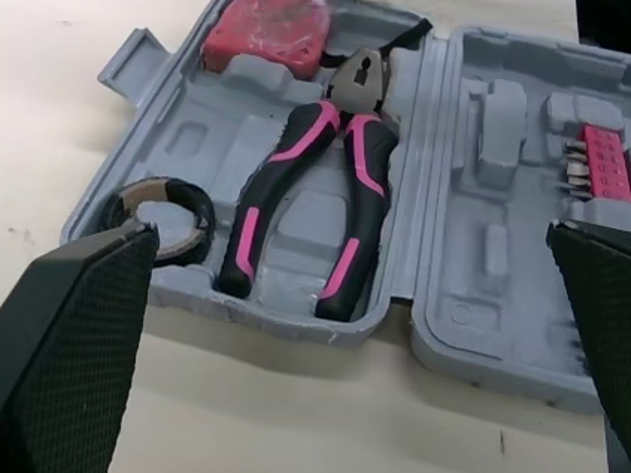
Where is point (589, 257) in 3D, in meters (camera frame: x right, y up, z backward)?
(0.042, -0.003, -0.091)

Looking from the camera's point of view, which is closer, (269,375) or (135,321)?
(135,321)

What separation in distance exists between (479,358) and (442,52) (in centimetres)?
17.0

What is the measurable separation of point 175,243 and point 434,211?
0.101 m

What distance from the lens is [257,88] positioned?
276 millimetres

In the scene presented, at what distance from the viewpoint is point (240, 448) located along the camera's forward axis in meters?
0.189

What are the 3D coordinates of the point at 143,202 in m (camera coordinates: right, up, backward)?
(-0.069, 0.014, -0.234)

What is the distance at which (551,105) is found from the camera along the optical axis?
0.277 m

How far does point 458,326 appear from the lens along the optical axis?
20.1 cm

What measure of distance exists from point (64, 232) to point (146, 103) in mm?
74

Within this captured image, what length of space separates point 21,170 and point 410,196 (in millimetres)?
168

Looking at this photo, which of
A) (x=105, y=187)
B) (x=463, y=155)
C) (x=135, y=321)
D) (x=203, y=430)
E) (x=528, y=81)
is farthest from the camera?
(x=528, y=81)

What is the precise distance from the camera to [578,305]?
0.314ft

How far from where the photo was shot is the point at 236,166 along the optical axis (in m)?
0.246

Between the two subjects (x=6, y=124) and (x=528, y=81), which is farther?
(x=528, y=81)

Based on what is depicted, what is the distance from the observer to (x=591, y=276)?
91 millimetres

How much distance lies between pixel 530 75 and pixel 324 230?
0.514 ft

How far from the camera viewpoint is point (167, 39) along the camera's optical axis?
321 mm

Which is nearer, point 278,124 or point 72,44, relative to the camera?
point 278,124

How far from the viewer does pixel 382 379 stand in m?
0.206

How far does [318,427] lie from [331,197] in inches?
3.72

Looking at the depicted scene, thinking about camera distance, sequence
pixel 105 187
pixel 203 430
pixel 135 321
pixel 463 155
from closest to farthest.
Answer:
1. pixel 135 321
2. pixel 203 430
3. pixel 105 187
4. pixel 463 155

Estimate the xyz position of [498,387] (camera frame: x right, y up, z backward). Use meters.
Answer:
(0.060, -0.050, -0.197)
